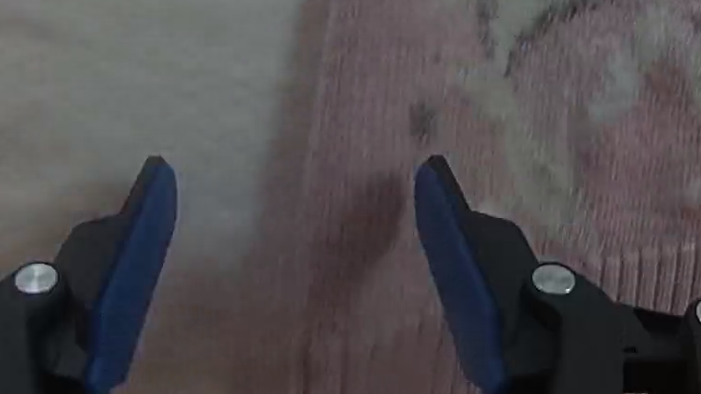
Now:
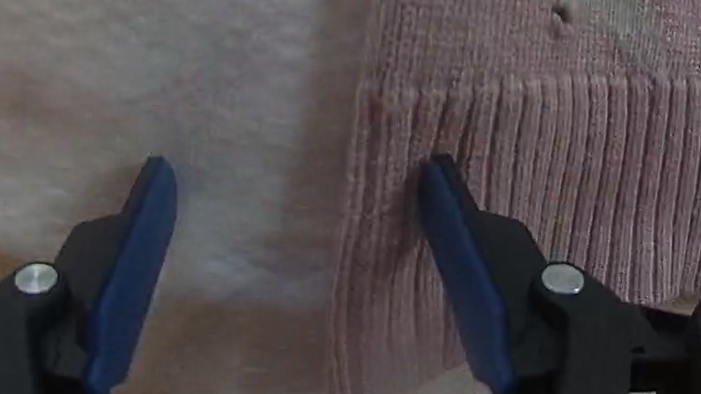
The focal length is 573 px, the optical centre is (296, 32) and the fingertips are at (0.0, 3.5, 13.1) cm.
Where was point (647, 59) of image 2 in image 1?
[579, 245]
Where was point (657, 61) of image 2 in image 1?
[589, 245]
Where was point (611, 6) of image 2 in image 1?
[542, 204]
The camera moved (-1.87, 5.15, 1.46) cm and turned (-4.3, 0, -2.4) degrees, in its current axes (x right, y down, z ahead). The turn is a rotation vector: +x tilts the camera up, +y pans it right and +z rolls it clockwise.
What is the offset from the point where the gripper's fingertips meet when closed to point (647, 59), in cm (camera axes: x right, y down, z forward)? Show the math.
Same point in image 1: (579, 245)
Lens distortion: too large to triangulate
Depth by eye ≈ 13.7 cm
Right of the camera ≈ 9.7 cm
Down from the camera ≈ 0.7 cm
Offset = (right, down, depth) - fingertips = (9.7, 0.7, 13.7) - (0.0, 3.5, 13.1) = (9.7, -2.8, 0.6) cm
Would the fingertips close on that exact spot? no
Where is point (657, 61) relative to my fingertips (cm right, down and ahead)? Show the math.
Same point in image 1: (589, 245)
Lens distortion: too large to triangulate
Depth by eye ≈ 13.7 cm
Right of the camera ≈ 10.1 cm
Down from the camera ≈ 0.8 cm
Offset = (right, down, depth) - fingertips = (10.1, 0.8, 13.7) - (0.0, 3.5, 13.1) = (10.1, -2.7, 0.6) cm
Would the fingertips close on that exact spot? no
